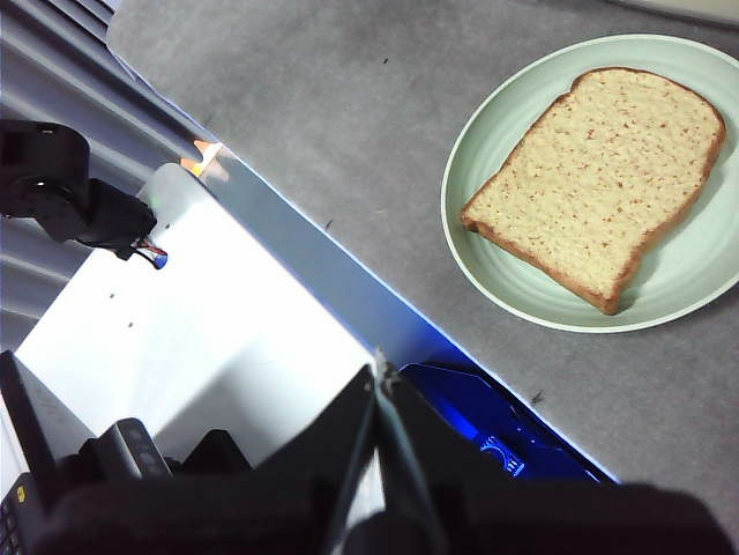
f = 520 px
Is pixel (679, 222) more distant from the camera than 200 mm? Yep
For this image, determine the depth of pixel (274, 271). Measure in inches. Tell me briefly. From the lens, pixel (274, 271) is about 17.8 in away.
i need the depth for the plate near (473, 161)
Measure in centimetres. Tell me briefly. The camera is separated from the plate near (473, 161) by 38.1 cm.
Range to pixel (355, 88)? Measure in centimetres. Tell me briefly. Seen from the camera, pixel (355, 88) lies at a depth of 47.4 cm.
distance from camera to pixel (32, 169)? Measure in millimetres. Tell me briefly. Measured from the camera, pixel (32, 169) is 402 mm away.
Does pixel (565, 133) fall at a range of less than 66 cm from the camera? Yep
